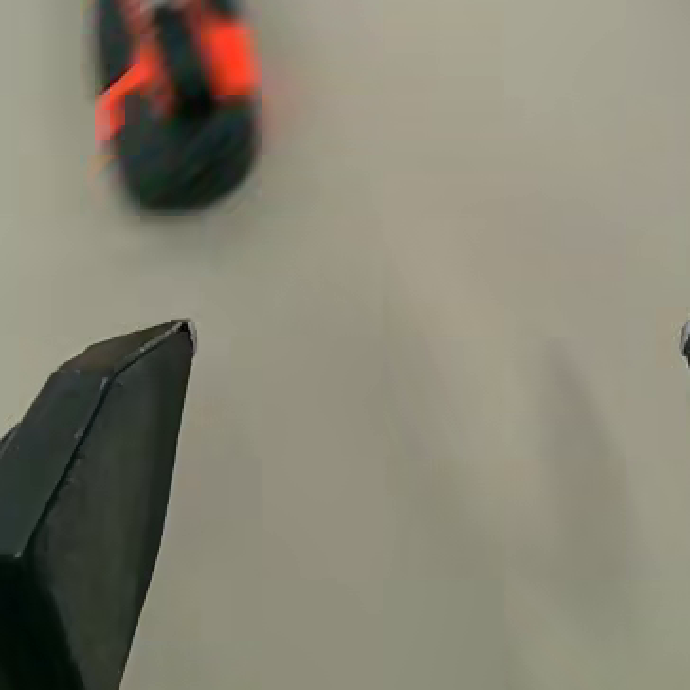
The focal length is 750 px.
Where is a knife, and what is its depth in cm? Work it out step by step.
Pixel: (162, 44)
Edge pixels: (96, 35), (239, 18)
Apparent size = sqrt((239 - 96)^2 + (35 - 18)^2) = 144 px
Actual size: about 3.4 cm
Distance from the camera = focal length * actual size / apparent size = 750 * 3.4 / 144 = 17.7 cm
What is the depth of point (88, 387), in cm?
7.2
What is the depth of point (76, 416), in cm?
6.9
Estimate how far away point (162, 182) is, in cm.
16.6
